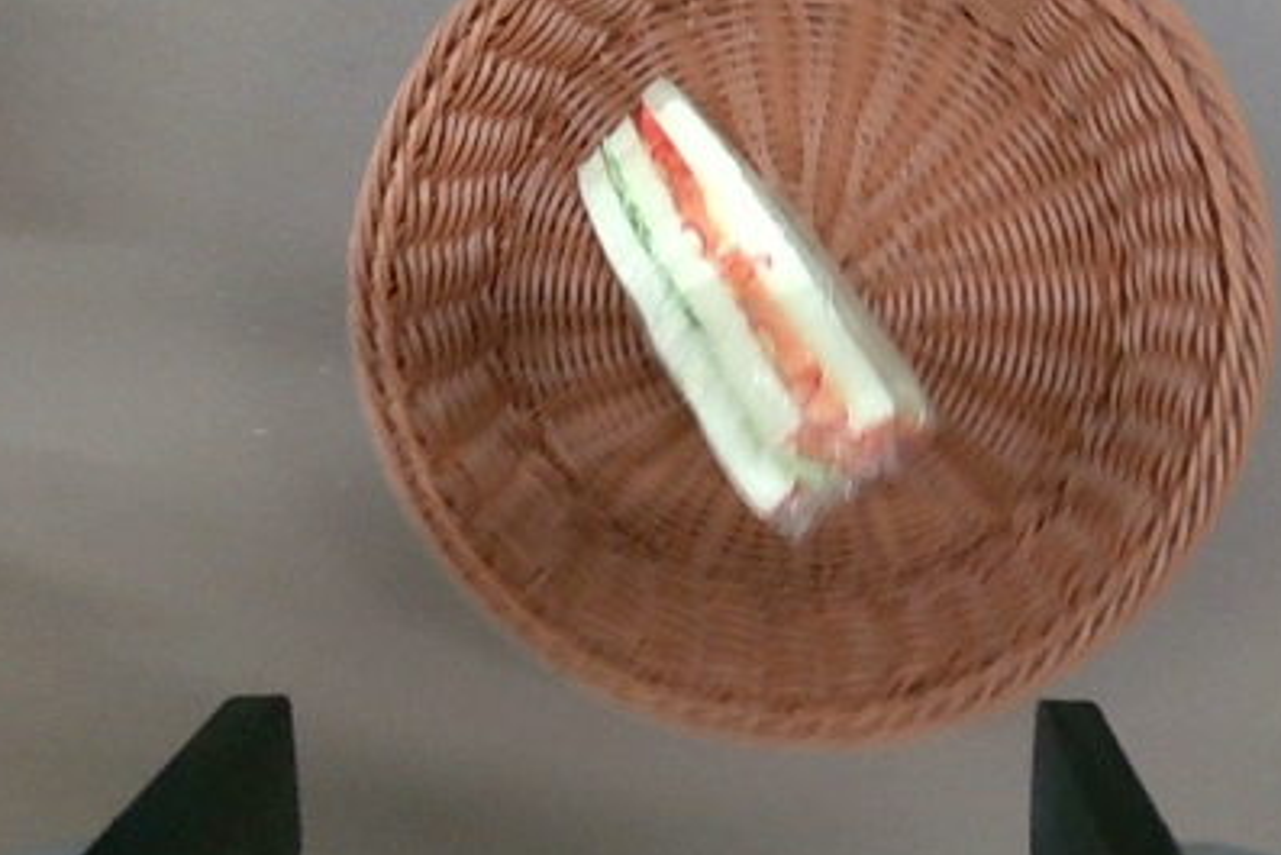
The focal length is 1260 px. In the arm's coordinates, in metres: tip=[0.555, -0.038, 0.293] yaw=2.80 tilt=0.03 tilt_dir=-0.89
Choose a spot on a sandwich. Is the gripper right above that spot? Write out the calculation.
Sandwich: pixel (743, 337)
Spot straight below the gripper: (738, 414)
Gap right in the image ≈ 0.002 m
Gap up in the image ≈ 0.019 m
Image right, in the arm's axes = (cos(yaw), sin(yaw)) = (cos(2.80), sin(2.80)) = (-0.942, 0.335)
Image up, in the arm's axes = (-sin(yaw), cos(yaw)) = (-0.335, -0.942)
Move = gap right × image right + gap up × image up = 0.002 × (-0.942, 0.335) + 0.019 × (-0.335, -0.942) = (-0.008, -0.017) m
New position = tip + move = (0.555, -0.038) + (-0.008, -0.017) = (0.547, -0.055) m
Length of the move = √((-0.008)² + (-0.017)²) = 0.019 m
Lined up (within 0.02 m)? 0.019 < 0.02, so yes
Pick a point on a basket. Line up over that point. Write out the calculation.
Basket: pixel (1082, 240)
Spot straight below the gripper: (738, 414)
Gap right in the image ≈ 0.114 m
Gap up in the image ≈ 0.037 m
Image right, in the arm's axes = (cos(yaw), sin(yaw)) = (cos(2.80), sin(2.80)) = (-0.942, 0.335)
Image up, in the arm's axes = (-sin(yaw), cos(yaw)) = (-0.335, -0.942)
Move = gap right × image right + gap up × image up = 0.114 × (-0.942, 0.335) + 0.037 × (-0.335, -0.942) = (-0.120, 0.003) m
New position = tip + move = (0.555, -0.038) + (-0.120, 0.003) = (0.435, -0.035) m
Length of the move = √((-0.120)² + 0.003²) = 0.120 m
Lined up to begin with (within 0.02 m)? 0.120 ≥ 0.02, so no
